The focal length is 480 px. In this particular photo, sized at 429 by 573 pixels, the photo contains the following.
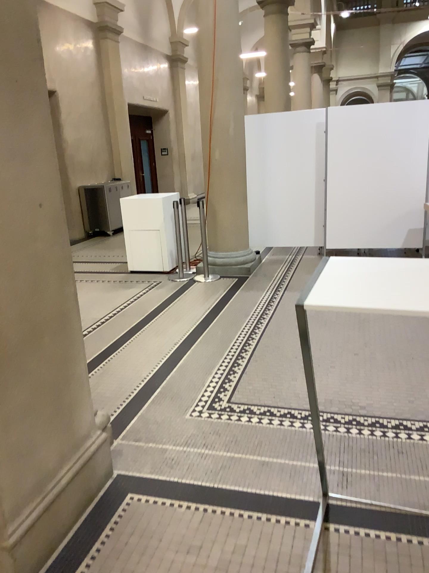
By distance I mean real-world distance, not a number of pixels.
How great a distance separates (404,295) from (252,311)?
3176 mm

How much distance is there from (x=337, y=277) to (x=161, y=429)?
161 cm

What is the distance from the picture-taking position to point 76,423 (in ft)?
6.96

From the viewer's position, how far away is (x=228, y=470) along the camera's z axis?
234cm

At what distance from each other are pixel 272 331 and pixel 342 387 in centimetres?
106

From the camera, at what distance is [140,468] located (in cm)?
239

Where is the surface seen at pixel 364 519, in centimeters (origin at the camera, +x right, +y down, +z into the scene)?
(62, 99, 196)

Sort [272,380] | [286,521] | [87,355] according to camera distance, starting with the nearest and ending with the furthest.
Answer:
[286,521]
[272,380]
[87,355]

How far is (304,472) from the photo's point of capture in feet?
7.48

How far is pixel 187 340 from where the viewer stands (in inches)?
156

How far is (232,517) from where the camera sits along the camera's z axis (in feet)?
6.66

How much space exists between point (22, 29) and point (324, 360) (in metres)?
2.72

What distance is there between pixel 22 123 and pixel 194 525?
5.70 ft

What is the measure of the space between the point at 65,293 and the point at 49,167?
51 centimetres

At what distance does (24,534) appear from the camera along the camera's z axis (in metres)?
1.76

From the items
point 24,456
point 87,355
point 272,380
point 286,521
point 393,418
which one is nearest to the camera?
point 24,456

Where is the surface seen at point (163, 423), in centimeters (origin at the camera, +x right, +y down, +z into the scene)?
(-30, 84, 279)

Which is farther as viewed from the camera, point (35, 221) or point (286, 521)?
point (286, 521)

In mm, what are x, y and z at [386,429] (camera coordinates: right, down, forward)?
(936, 808, 2574)

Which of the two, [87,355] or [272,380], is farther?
[87,355]

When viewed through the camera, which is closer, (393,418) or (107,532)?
(107,532)

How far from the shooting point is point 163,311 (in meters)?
4.71

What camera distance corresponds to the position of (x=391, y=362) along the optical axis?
336 cm
